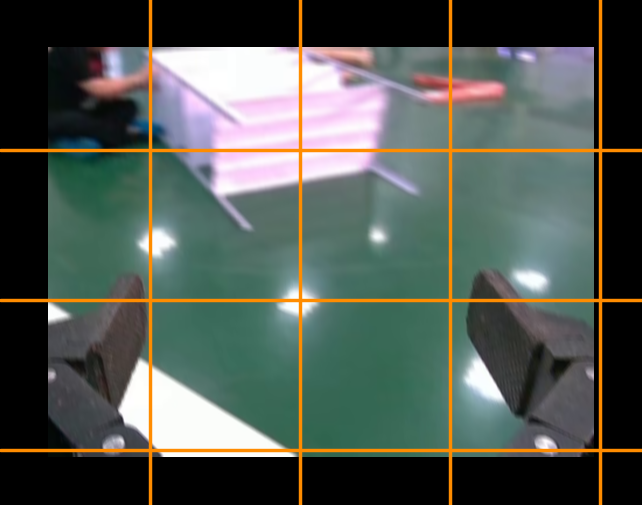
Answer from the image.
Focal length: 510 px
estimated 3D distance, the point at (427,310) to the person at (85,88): 2.06 m
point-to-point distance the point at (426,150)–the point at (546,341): 2.96 m
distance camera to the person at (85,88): 2.57 m
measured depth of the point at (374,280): 1.92 m
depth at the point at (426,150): 2.96 m
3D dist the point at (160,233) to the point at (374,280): 0.91 m
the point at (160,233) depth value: 2.10 m
